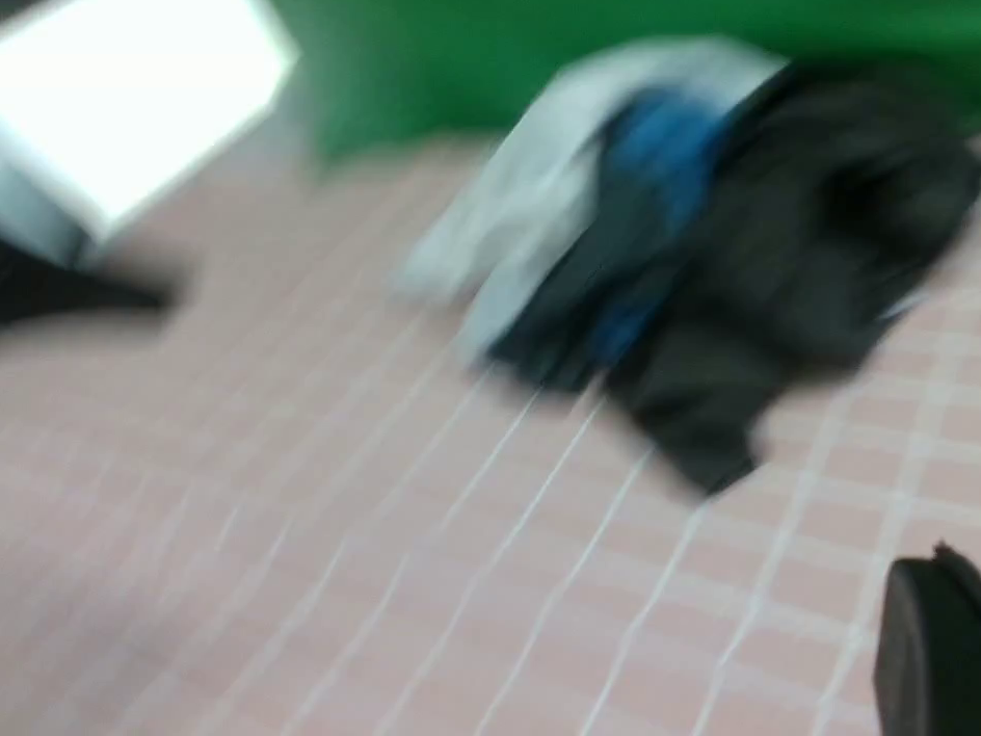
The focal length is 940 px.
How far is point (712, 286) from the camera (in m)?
0.538
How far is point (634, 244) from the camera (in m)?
0.562
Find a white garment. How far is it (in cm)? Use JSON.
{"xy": [509, 228], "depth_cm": 69.7}
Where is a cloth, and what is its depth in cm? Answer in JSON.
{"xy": [846, 188], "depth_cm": 56.7}
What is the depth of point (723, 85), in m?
0.639
